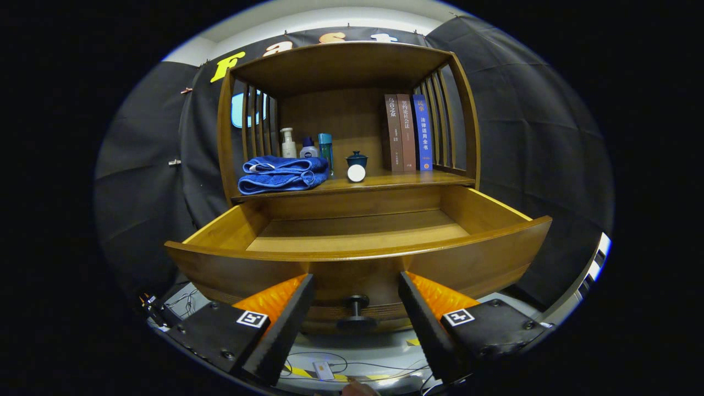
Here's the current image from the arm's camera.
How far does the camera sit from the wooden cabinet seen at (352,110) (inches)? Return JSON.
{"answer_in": 22.8}
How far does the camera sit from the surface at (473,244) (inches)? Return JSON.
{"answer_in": 5.0}
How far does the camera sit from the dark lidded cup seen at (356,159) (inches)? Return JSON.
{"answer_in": 20.5}
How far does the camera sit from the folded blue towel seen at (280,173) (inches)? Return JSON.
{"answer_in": 13.1}
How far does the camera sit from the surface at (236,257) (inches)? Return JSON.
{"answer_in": 5.1}
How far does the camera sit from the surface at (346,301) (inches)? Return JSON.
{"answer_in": 5.5}
